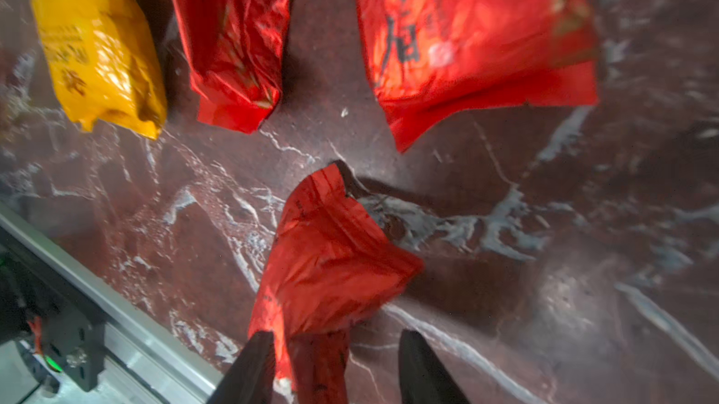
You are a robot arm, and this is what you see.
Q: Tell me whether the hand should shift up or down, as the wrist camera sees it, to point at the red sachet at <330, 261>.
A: up
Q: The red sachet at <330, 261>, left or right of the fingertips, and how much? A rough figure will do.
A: left by 2 millimetres
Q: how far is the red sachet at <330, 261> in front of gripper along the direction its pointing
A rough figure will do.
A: 9 millimetres
